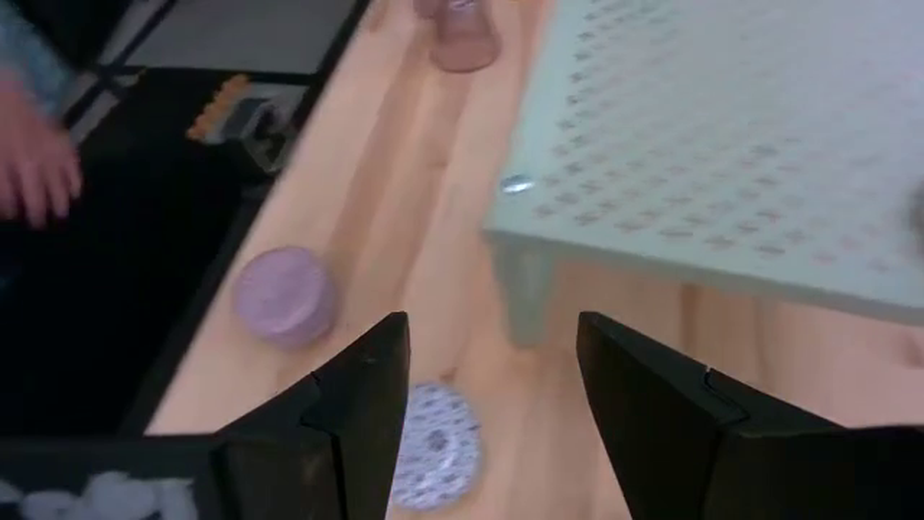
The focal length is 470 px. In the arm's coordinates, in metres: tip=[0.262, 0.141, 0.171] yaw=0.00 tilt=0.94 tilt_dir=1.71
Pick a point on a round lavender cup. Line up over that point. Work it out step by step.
Round lavender cup: at (286, 295)
Where the gripper would land: (538, 463)
Offset right in the picture ≈ -0.144 m
Offset up in the picture ≈ 0.093 m
Picture right, in the arm's axes = (cos(yaw), sin(yaw)) = (cos(0.00), sin(0.00)) = (1.000, 0.000)
Picture up, in the arm's axes = (-sin(yaw), cos(yaw)) = (0.000, 1.000)
Move = offset right · picture right + offset up · picture up = -0.144 · (1.000, 0.000) + 0.093 · (0.000, 1.000) = (-0.144, 0.093) m
Goal = tip + move = (0.262, 0.141) + (-0.144, 0.093) = (0.118, 0.234) m
Length of the move = √((-0.144)² + 0.093²) = 0.171 m
Lined up to begin with (within 0.02 m)? 0.171 ≥ 0.02, so no
